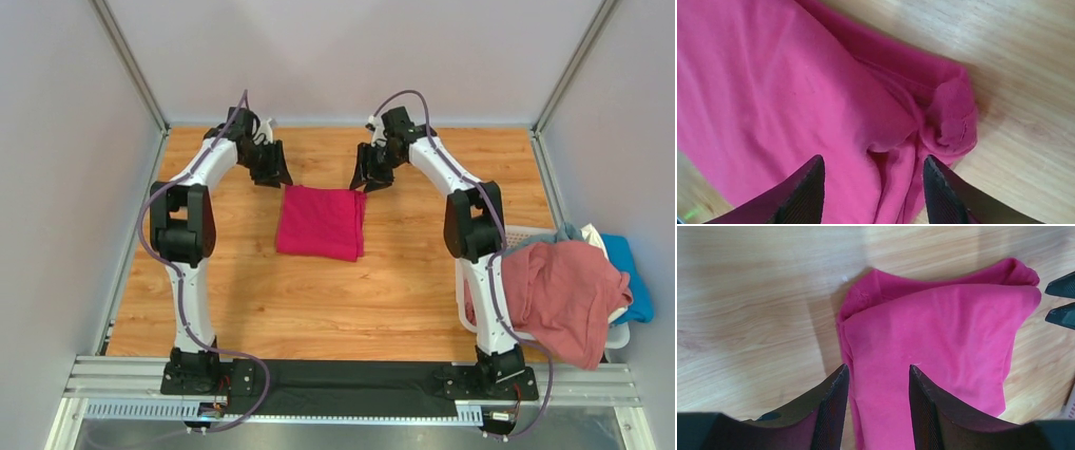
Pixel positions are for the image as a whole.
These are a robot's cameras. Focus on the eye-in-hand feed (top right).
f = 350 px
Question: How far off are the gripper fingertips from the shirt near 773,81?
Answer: I'd put it at 8.6 centimeters.

